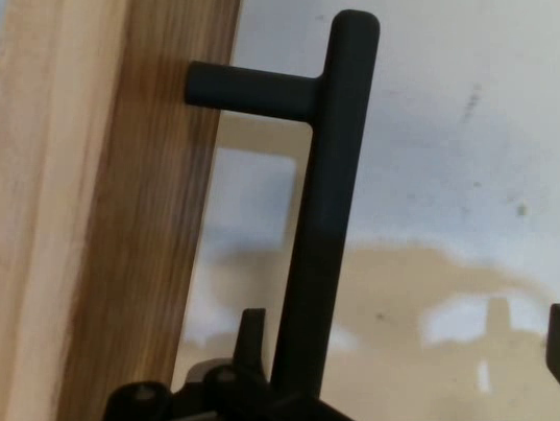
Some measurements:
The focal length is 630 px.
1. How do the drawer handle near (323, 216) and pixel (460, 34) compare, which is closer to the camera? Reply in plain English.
Depth-wise, of the drawer handle near (323, 216) and pixel (460, 34), the nearer is the drawer handle near (323, 216).
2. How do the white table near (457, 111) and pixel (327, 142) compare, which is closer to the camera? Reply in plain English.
Depth-wise, of the white table near (457, 111) and pixel (327, 142), the nearer is pixel (327, 142).
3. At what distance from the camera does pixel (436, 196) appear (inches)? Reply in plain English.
The camera sees pixel (436, 196) at a depth of 9.8 in.
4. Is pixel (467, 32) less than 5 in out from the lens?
No
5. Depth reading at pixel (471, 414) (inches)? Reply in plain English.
From where the picture was taken, pixel (471, 414) is about 9.5 in away.
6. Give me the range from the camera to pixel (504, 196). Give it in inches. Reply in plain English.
Seen from the camera, pixel (504, 196) lies at a depth of 9.7 in.
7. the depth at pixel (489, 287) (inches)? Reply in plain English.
The scene depth at pixel (489, 287) is 9.6 in.
